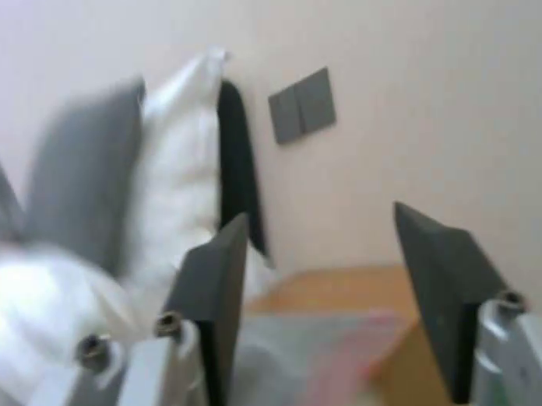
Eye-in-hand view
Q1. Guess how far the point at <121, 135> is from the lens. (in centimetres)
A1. 84.5 centimetres

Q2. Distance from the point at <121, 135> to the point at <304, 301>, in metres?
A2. 0.483 metres

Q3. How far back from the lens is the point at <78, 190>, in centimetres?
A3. 80.9 centimetres

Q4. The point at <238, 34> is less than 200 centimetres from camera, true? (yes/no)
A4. yes

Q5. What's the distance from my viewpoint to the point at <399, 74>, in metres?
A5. 0.686 metres

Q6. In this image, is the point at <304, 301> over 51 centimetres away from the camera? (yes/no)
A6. yes

